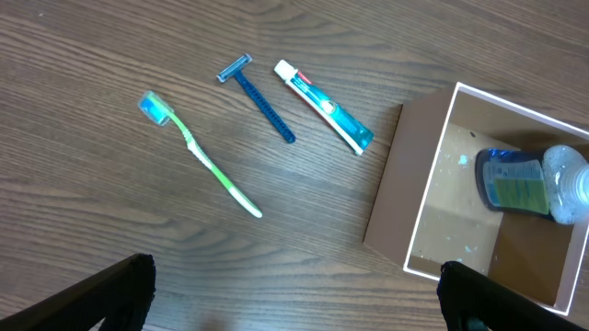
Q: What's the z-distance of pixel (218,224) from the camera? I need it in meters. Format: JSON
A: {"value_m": 0.346}
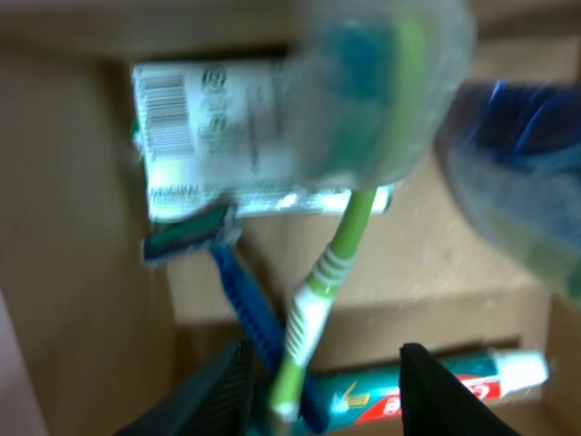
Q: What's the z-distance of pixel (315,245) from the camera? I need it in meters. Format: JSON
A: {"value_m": 0.174}
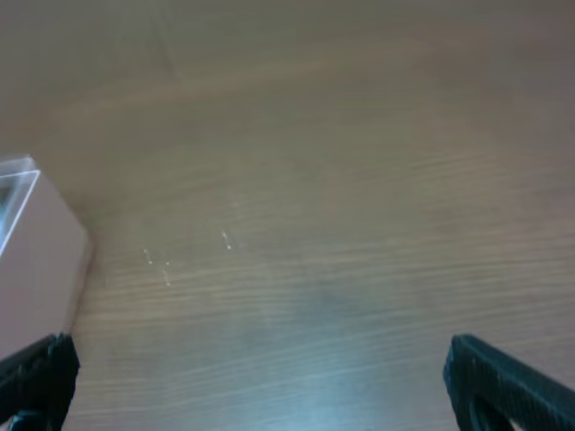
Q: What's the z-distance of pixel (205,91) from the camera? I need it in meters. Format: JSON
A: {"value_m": 0.568}
